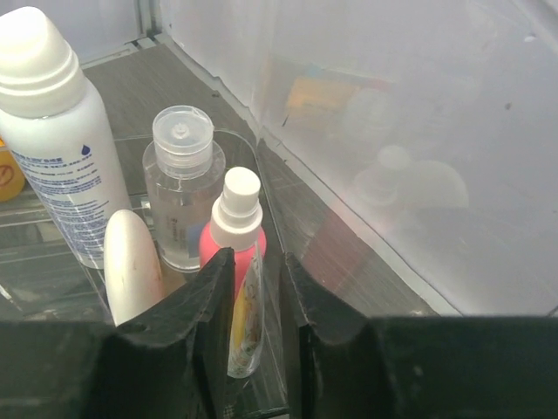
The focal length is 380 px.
Is the surface at (82, 222) more distant from the camera than 50 centimeters? (Y/N)
Answer: N.
Is the surface at (458, 25) farther from the camera than the surface at (292, 112), or is it the other way around?
Answer: The surface at (292, 112).
Determine whether the surface at (257, 252) is positioned farther from the camera than the surface at (205, 70). (Y/N)
Answer: N.
Compare the depth of the surface at (141, 245) and the surface at (541, 55). Which is farther?
Answer: The surface at (541, 55).
How far is the surface at (257, 252) from the surface at (458, 25)?
Answer: Approximately 23.4 centimeters.
